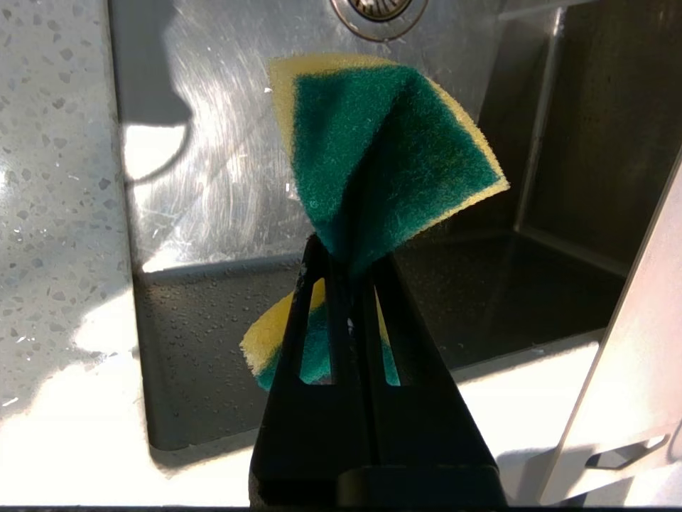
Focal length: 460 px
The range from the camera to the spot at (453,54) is 19 inches.
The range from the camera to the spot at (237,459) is 9 inches.
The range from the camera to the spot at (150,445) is 9 inches.
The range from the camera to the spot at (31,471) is 7 inches.
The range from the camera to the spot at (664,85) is 18 inches.
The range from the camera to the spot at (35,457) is 7 inches.
